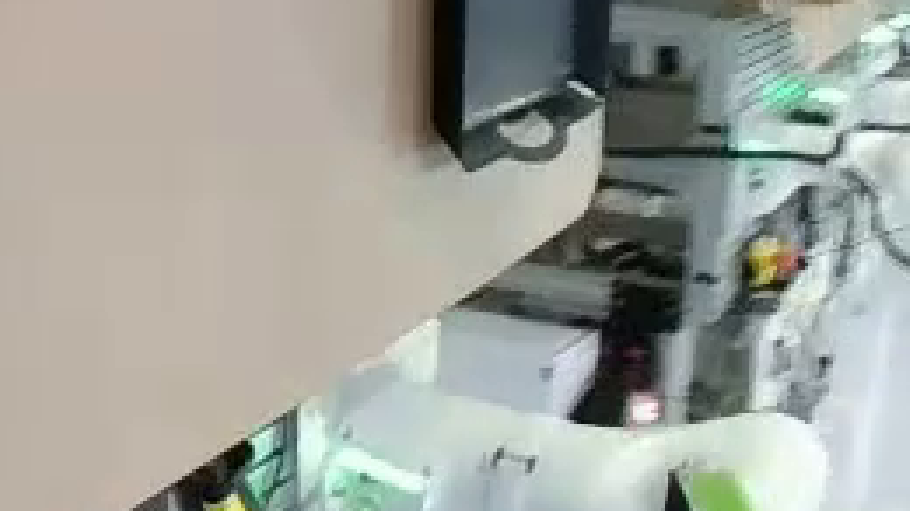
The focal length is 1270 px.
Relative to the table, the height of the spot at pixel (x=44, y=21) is 0.0 centimetres.
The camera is 36.0 centimetres above the table.
